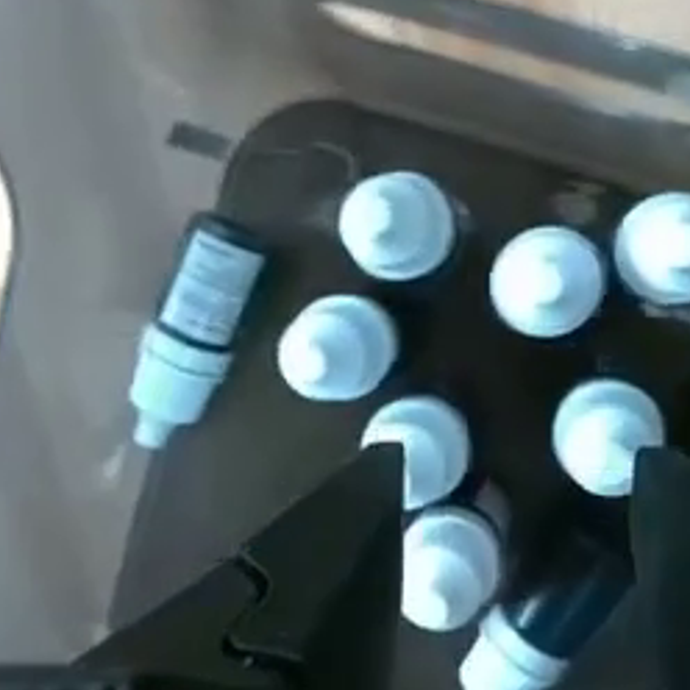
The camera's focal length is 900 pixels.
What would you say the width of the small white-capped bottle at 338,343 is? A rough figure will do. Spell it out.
two centimetres

